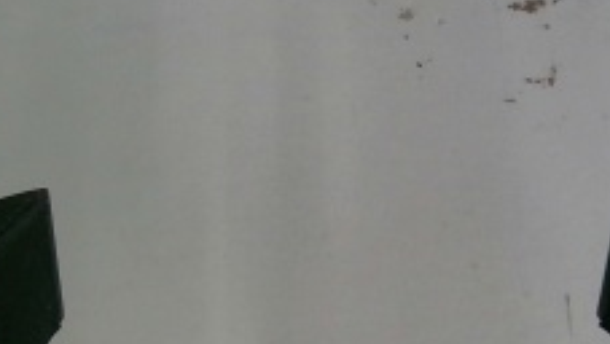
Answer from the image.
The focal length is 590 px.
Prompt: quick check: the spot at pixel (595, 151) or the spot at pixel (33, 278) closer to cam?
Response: Checking the spot at pixel (595, 151) against the spot at pixel (33, 278), the one with less depth is the spot at pixel (33, 278).

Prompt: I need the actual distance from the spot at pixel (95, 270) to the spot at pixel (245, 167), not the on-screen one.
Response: A straight line from the spot at pixel (95, 270) to the spot at pixel (245, 167) would be 7.2 cm long.

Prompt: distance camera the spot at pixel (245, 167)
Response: The camera sees the spot at pixel (245, 167) at a depth of 23.9 cm.

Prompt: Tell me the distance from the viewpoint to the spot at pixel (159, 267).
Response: The spot at pixel (159, 267) has a depth from the camera of 23.0 cm.

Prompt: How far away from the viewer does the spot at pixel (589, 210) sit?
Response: The spot at pixel (589, 210) sits 24.8 cm from the camera.

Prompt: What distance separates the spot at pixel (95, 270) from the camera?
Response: Along the camera's viewing axis, the spot at pixel (95, 270) is 22.8 cm out.

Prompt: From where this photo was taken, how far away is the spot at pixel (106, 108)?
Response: The distance from the camera to the spot at pixel (106, 108) comes out to 23.8 cm.

